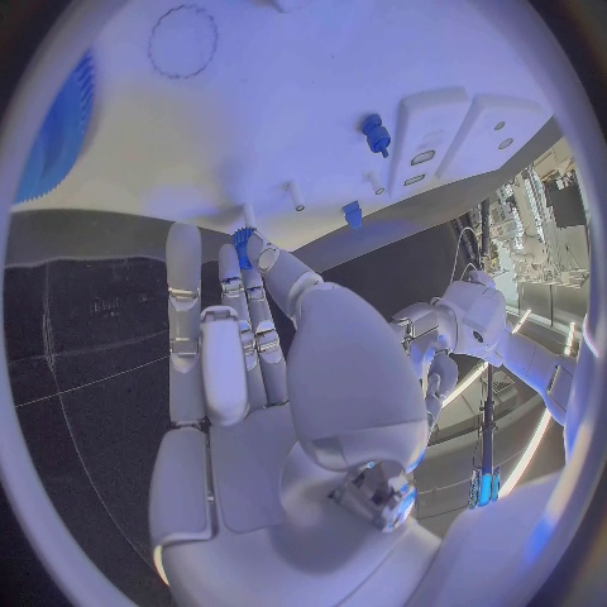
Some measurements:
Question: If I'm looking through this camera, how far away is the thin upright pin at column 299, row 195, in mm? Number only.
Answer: 122

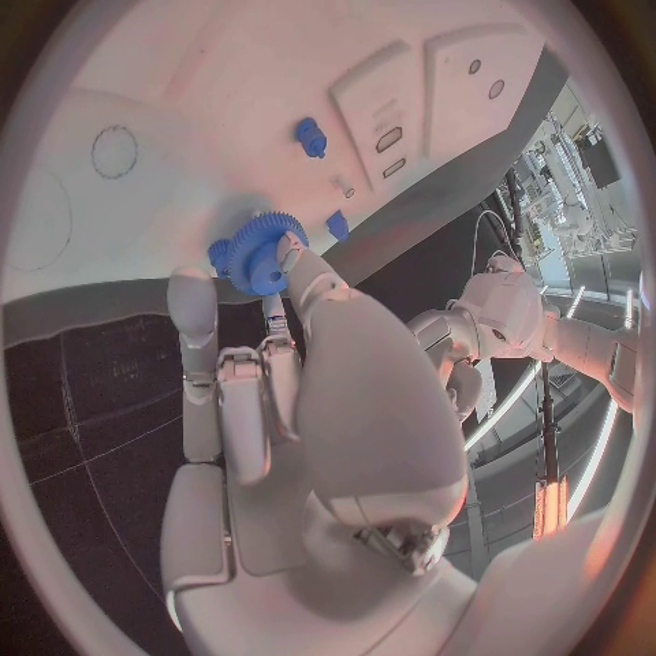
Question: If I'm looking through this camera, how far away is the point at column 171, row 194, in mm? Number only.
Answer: 75

